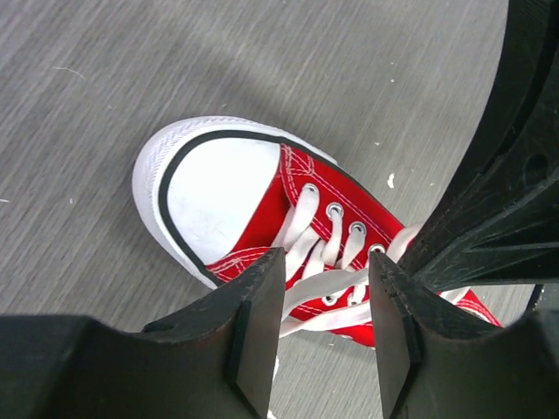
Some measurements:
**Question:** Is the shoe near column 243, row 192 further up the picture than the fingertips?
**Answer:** Yes

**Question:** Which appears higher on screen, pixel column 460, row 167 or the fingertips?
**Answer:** Pixel column 460, row 167

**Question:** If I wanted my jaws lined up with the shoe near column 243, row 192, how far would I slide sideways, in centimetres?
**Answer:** Left: 3.6 centimetres

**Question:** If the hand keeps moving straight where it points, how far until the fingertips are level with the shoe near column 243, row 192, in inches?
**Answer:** Around 1.3 inches

